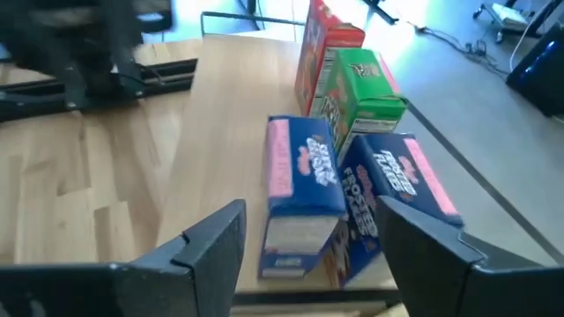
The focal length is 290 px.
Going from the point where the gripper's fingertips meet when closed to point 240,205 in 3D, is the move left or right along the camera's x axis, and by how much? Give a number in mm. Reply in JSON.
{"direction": "left", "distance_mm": 26}

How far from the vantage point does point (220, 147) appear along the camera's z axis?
317 millimetres

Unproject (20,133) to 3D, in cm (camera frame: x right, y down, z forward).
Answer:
(-43.5, -4.3, 46.2)

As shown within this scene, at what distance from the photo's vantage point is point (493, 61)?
2.54m

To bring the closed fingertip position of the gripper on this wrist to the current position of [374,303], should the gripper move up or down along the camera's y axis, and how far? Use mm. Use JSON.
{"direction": "down", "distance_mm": 99}

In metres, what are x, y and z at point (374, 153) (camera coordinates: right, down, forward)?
(0.052, -0.004, 0.171)

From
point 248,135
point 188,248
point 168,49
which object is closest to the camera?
point 188,248

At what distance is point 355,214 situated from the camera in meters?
0.19

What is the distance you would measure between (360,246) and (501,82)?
113.19 inches

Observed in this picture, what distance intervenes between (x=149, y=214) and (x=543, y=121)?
2.73m

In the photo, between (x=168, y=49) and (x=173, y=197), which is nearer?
(x=173, y=197)

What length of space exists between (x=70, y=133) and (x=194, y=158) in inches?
12.58

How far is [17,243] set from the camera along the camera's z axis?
36.2cm

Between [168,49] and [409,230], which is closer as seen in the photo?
[409,230]

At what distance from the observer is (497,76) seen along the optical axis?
2416 millimetres

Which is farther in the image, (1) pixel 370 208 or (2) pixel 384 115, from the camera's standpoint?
(2) pixel 384 115

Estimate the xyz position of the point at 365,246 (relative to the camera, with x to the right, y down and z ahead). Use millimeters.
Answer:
(49, 55, 181)

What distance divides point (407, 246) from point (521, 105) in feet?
9.21

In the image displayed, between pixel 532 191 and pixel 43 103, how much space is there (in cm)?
222.4

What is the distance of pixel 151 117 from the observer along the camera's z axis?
1.706ft

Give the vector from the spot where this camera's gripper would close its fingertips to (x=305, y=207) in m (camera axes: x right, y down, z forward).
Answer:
(-0.001, 0.006, 0.036)

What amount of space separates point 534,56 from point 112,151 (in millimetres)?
2892

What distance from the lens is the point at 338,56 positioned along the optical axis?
24.2 cm

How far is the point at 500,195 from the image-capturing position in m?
1.62

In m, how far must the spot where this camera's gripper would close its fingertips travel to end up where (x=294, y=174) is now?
0.05

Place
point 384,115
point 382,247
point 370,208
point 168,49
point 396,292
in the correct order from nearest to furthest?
point 382,247 → point 370,208 → point 384,115 → point 396,292 → point 168,49

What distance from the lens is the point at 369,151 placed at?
0.568 feet
